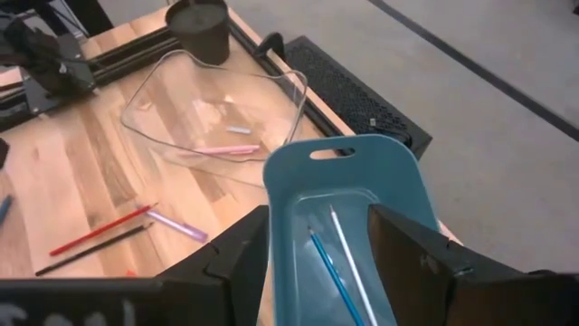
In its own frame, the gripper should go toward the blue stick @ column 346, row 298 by 63 millimeters to the right and 241 millimeters down.
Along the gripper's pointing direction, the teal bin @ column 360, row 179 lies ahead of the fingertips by 307 millimeters.
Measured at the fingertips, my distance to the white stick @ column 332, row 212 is 341 millimeters.
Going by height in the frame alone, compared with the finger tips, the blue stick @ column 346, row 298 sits lower.
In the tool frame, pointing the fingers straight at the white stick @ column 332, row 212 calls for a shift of 53 millimeters to the right and 166 millimeters down.
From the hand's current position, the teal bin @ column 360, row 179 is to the right.
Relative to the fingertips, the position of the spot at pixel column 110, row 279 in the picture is lower.
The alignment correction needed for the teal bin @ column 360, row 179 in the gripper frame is 94 millimeters to the right and 119 millimeters down.
